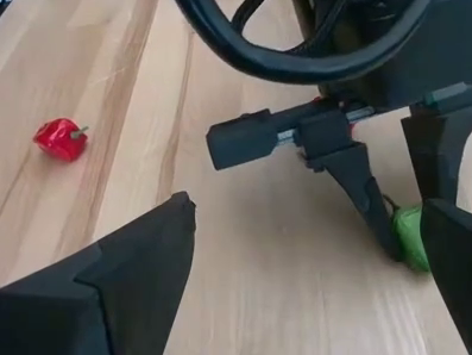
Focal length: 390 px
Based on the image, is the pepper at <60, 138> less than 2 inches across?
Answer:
Yes
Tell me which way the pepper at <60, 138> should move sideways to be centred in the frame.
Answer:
Right
